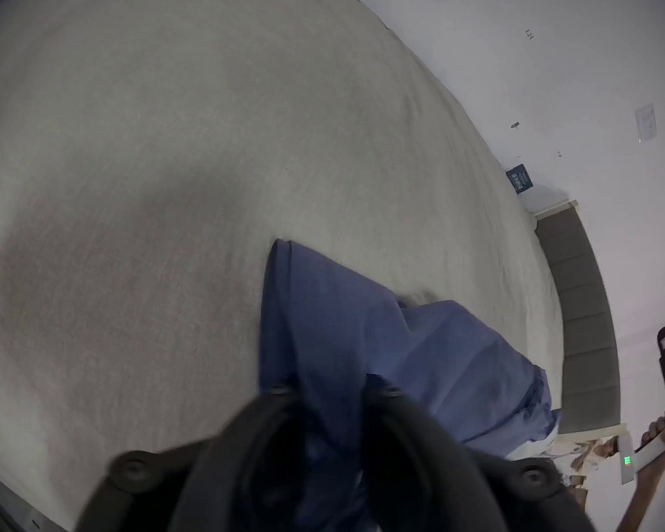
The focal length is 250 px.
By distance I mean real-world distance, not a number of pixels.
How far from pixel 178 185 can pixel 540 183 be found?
60.73 inches

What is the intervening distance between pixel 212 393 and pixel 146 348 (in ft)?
0.103

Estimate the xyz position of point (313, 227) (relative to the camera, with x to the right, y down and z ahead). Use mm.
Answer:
(-11, -21, 136)

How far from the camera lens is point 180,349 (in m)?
0.081

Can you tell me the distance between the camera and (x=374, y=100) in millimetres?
234

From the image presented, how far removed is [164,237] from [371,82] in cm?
28.8

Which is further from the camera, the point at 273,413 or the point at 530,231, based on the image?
the point at 530,231

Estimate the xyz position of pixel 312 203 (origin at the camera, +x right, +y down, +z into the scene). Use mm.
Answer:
(-12, -36, 140)

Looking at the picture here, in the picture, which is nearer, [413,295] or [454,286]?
[413,295]

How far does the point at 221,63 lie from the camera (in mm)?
124

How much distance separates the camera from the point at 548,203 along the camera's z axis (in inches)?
41.77

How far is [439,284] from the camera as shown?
20.7 cm

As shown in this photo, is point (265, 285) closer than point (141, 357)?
No

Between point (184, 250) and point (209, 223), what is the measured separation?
0.056 feet

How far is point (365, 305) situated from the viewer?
12.5cm

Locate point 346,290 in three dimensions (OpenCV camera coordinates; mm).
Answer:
(7, 12, 122)

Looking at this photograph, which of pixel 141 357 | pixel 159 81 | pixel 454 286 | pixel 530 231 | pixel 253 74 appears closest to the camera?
pixel 141 357

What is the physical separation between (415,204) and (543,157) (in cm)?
125.9

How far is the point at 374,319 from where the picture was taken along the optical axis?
12.7 centimetres

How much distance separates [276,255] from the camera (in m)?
0.114

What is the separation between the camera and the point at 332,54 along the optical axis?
0.214 m

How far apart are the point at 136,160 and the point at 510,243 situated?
64.1 cm

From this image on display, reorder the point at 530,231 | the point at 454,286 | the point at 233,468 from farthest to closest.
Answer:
the point at 530,231 → the point at 454,286 → the point at 233,468
